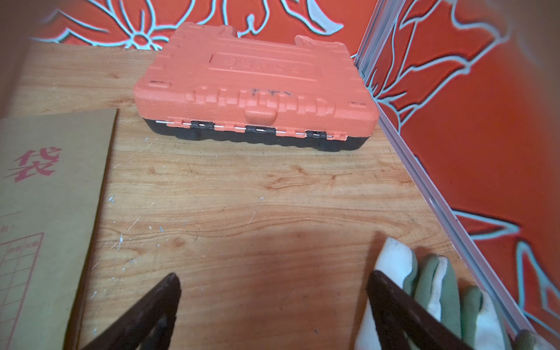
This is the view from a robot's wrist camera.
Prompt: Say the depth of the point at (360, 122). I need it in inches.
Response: 8.6

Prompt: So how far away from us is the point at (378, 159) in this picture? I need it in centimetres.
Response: 25.7

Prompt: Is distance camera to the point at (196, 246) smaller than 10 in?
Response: Yep.

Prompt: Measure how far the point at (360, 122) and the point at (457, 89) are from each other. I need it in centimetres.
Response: 17.5

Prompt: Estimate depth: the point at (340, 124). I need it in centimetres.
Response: 21.8

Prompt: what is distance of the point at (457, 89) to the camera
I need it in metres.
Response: 0.270

